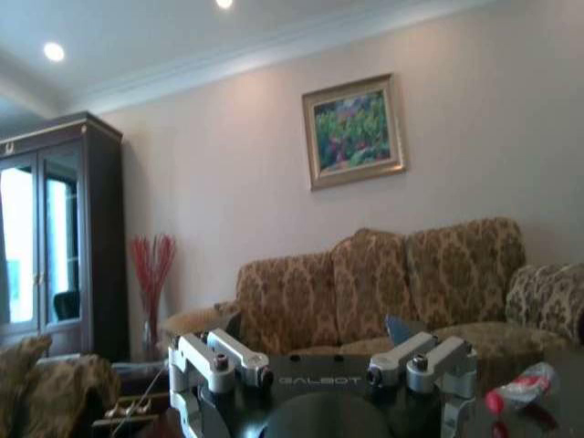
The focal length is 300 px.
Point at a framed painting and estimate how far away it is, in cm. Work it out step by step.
Location: (353, 136)
Endpoints: (308, 141), (399, 122)
Apparent size = sqrt((399 - 308)^2 + (141 - 122)^2) = 93 px
Physical size ≈ 77.9 cm
Depth = focal length * physical size / apparent size = 300 * 77.9 / 93 = 251.3 cm
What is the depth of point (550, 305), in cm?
150.0
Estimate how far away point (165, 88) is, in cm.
290.7
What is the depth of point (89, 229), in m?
2.418
